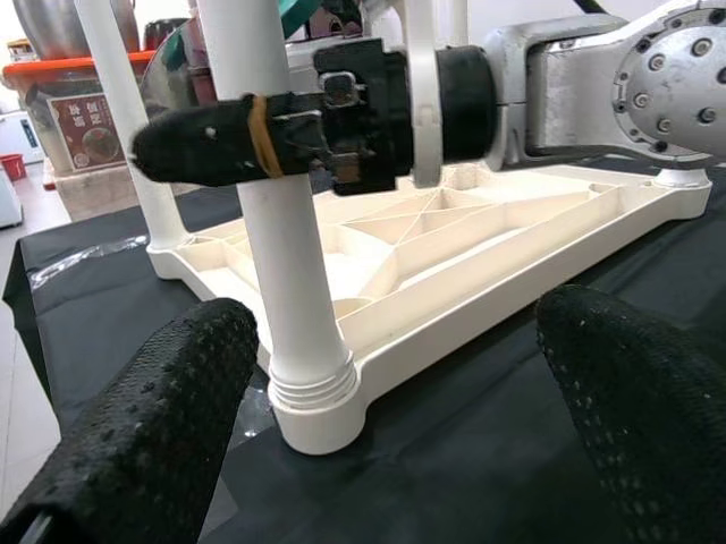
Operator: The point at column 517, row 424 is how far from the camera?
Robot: From the viewpoint of this photo, the point at column 517, row 424 is 25.0 cm away.
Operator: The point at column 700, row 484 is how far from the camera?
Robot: From the viewpoint of this photo, the point at column 700, row 484 is 6.0 cm away.
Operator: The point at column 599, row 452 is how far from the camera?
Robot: From the viewpoint of this photo, the point at column 599, row 452 is 8.0 cm away.
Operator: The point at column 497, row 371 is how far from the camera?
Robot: From the viewpoint of this photo, the point at column 497, row 371 is 28.6 cm away.
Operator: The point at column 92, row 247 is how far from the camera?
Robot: From the viewpoint of this photo, the point at column 92, row 247 is 62.7 cm away.
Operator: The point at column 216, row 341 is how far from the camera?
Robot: From the viewpoint of this photo, the point at column 216, row 341 is 8.1 cm away.
